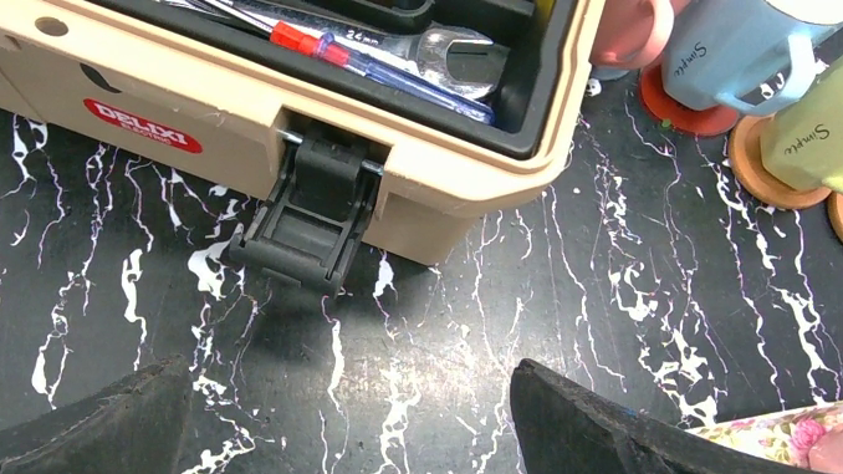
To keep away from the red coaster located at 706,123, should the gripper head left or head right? Left
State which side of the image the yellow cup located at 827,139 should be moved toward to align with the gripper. Left
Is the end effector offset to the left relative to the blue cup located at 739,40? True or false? True
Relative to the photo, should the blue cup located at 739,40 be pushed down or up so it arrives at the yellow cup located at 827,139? Down
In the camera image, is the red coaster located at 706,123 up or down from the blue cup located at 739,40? Down
